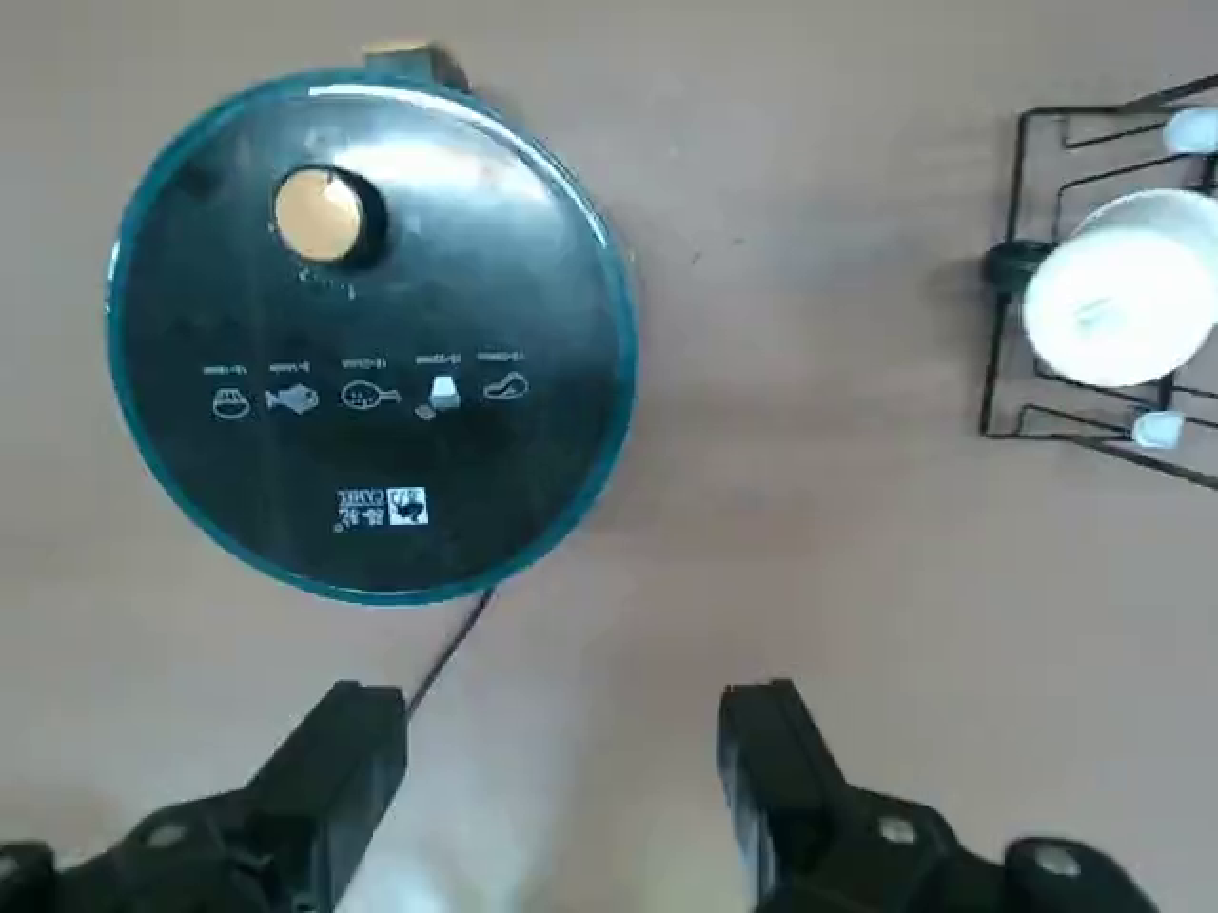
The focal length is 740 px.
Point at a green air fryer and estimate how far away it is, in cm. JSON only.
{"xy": [372, 333], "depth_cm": 28.3}
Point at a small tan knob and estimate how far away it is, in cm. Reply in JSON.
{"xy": [326, 213], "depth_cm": 25.3}
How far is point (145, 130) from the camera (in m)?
0.51
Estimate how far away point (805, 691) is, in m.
0.61
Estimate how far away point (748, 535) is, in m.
0.57
